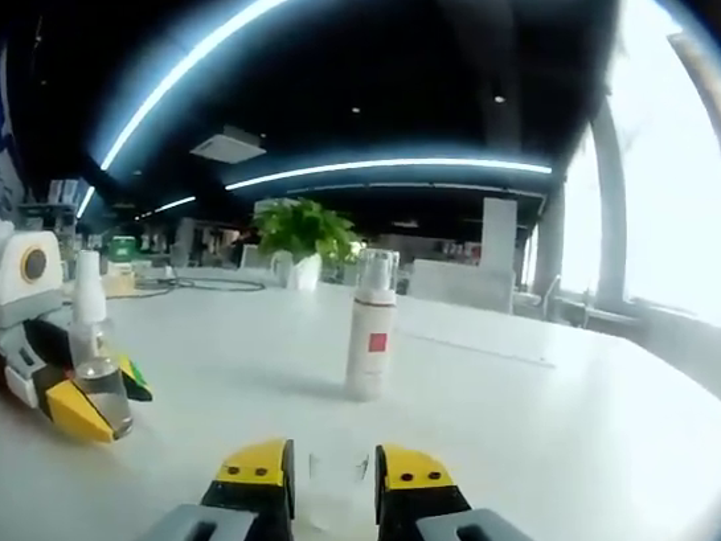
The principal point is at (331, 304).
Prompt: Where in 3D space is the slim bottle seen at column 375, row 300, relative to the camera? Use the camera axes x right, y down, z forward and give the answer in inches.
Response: (1.0, -0.3, 8.3)

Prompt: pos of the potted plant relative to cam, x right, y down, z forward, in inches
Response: (-4.3, -9.2, 33.1)

